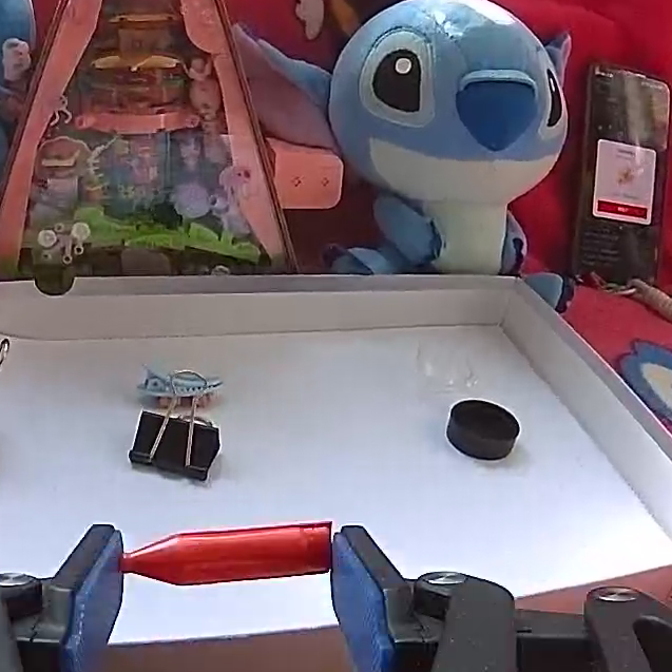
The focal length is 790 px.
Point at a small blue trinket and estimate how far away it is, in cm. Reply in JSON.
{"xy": [179, 383], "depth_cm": 35.6}
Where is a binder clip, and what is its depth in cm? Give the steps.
Location: (176, 441)
Edge pixels: (133, 436), (218, 454)
Span in the image = √((218 - 133)² + (454 - 436)²) = 87 px
Actual span ≈ 3.6 cm
Distance from the camera = focal length · actual span / span in the image = 790 · 3.6 / 87 = 32.7 cm
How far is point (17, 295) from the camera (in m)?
0.389
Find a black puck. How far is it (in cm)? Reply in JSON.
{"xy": [485, 430], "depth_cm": 34.7}
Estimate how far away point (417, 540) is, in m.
0.298
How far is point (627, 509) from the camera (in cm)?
31.8
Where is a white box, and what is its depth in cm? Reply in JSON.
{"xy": [597, 375], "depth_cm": 36.3}
